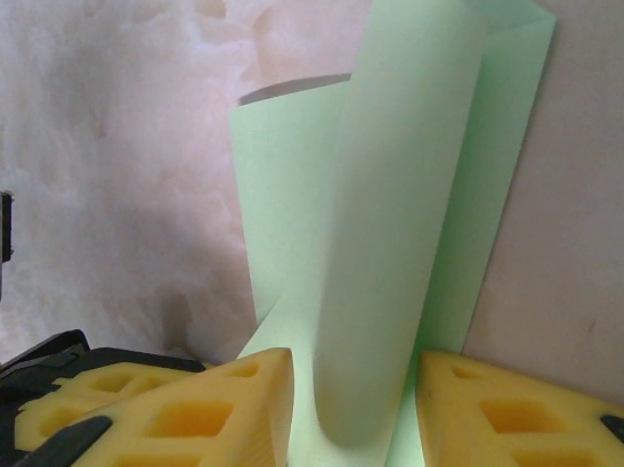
Hey, is the hand aimed at the light-green paper sheet at 373,174 to within about 0.8 in? Nope.
Depth reading at the light-green paper sheet at 373,174? No need to be exact. Use a full sentence. Seen from the camera, the light-green paper sheet at 373,174 lies at a depth of 3 in.
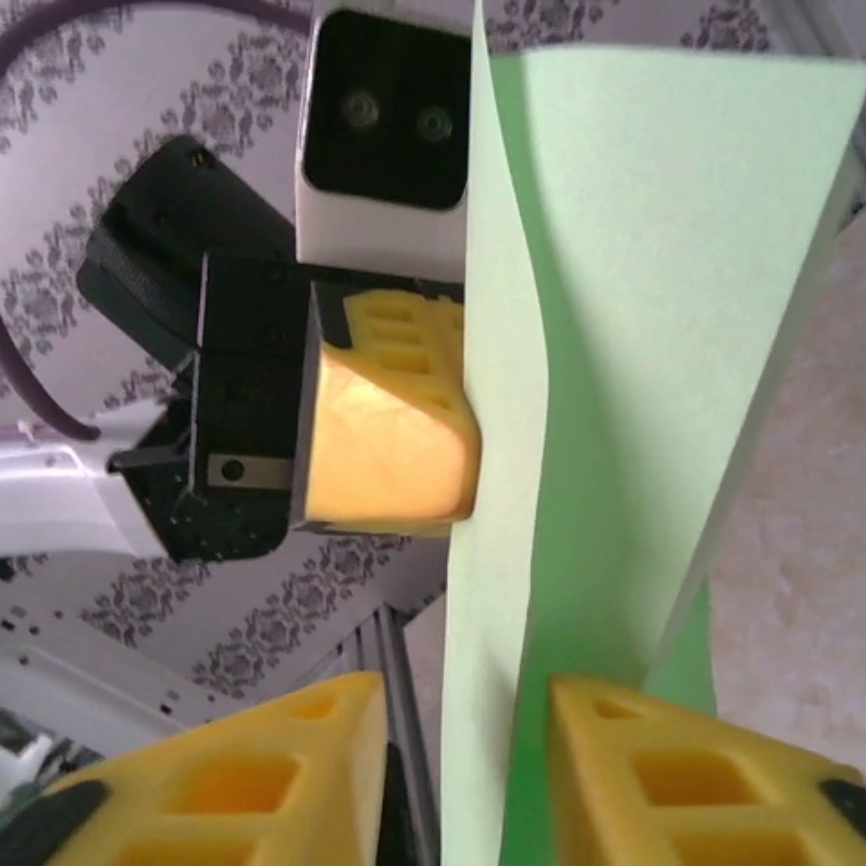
Depth reading at the paper at 655,197? No need to be exact. Use a full sentence. Seen from the camera, the paper at 655,197 lies at a depth of 3 in.
